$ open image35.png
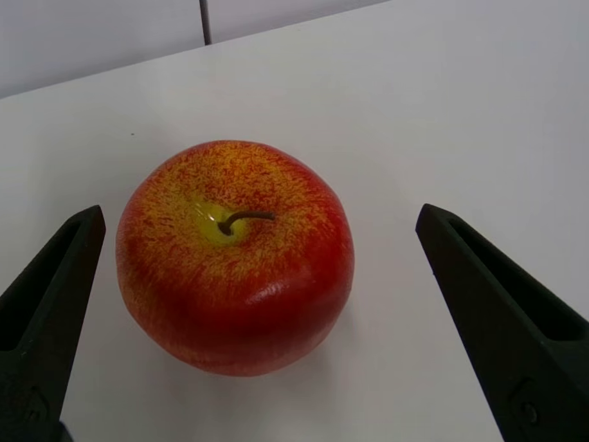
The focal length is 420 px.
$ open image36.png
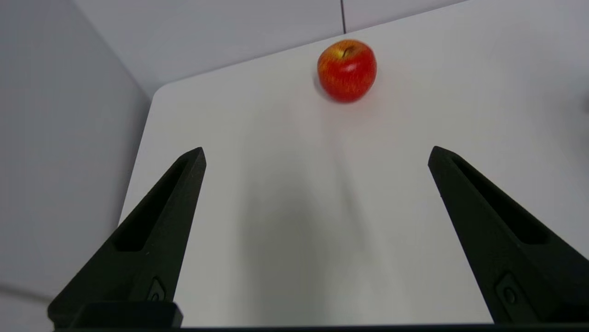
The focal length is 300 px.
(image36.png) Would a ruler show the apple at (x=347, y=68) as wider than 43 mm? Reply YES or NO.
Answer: YES.
